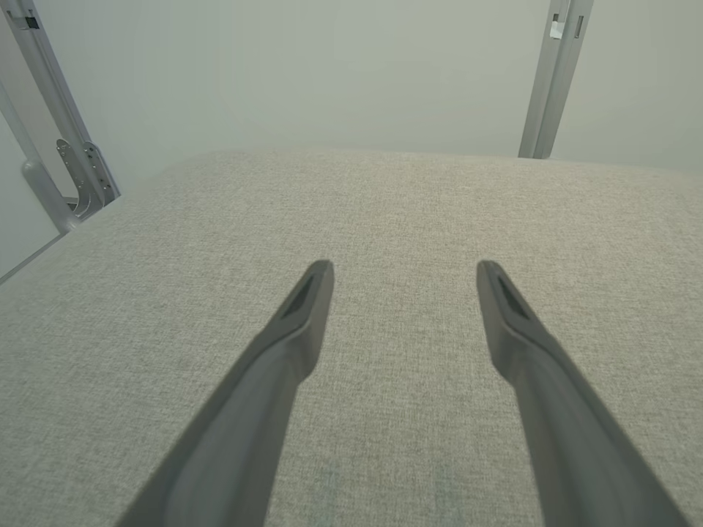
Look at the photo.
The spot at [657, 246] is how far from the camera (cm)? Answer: 24.8
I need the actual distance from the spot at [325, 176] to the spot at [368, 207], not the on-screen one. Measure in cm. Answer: 8.6
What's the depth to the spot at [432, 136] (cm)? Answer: 71.9
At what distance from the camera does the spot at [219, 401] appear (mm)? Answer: 68
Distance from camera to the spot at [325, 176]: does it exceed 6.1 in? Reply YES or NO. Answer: YES
